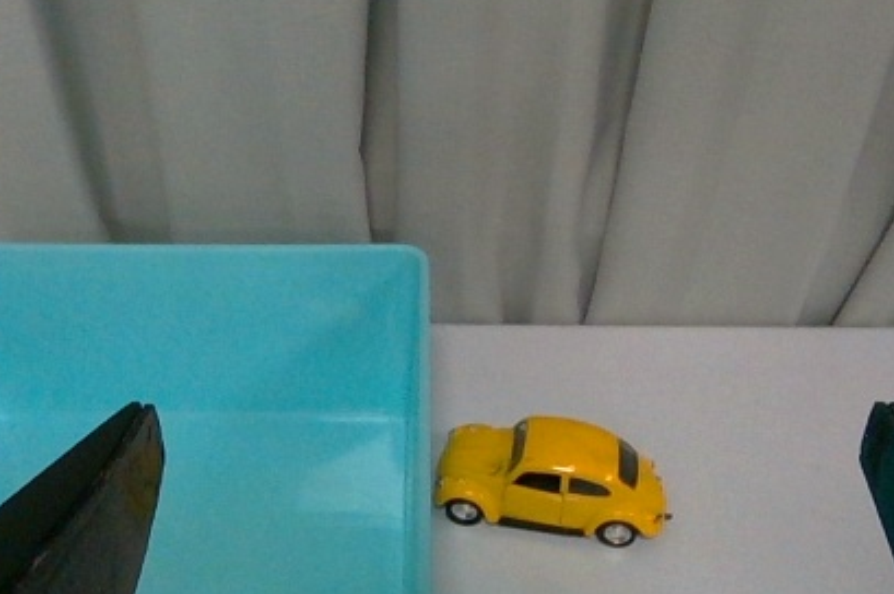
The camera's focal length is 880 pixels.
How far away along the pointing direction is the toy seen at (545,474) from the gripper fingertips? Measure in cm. 20 cm
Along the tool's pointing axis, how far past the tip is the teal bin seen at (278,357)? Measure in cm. 27 cm
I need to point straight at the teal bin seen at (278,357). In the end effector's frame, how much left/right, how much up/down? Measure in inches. left 3 in, then down 8 in
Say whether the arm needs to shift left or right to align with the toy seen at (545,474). right
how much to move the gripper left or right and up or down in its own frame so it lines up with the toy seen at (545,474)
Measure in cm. right 5 cm, then down 22 cm
